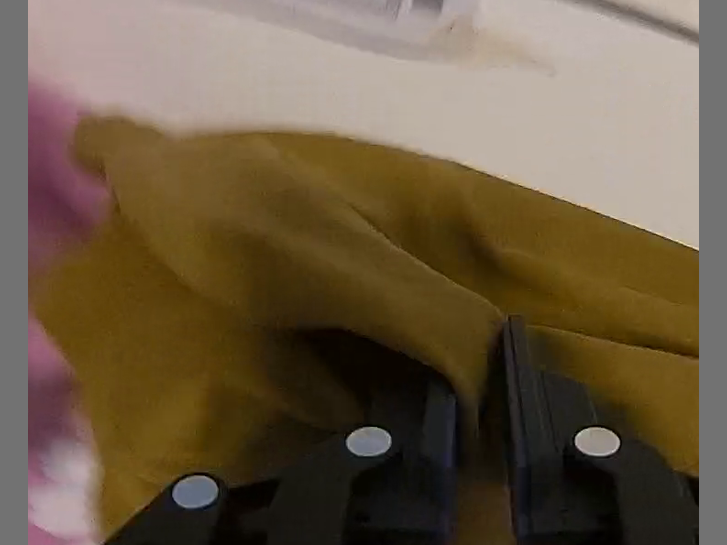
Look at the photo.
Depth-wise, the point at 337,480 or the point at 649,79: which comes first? point at 337,480
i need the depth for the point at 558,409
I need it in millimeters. 91
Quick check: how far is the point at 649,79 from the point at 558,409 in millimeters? 139
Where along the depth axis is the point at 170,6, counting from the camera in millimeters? 241
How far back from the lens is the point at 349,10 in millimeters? 206
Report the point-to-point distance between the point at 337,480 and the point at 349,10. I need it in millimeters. 184
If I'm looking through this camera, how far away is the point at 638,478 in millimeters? 68
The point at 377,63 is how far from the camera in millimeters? 216
